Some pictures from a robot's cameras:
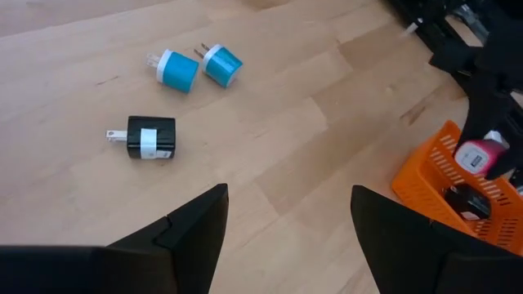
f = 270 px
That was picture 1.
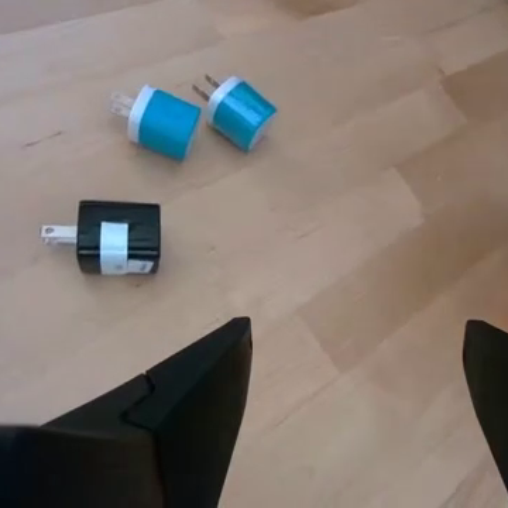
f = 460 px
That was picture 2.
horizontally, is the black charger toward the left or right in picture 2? Left
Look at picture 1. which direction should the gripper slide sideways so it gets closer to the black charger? Left
